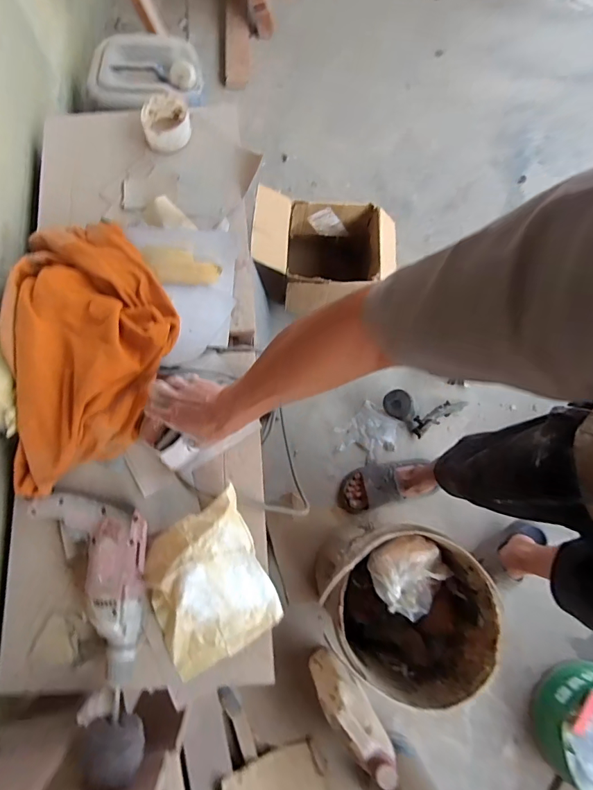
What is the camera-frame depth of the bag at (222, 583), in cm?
65.7
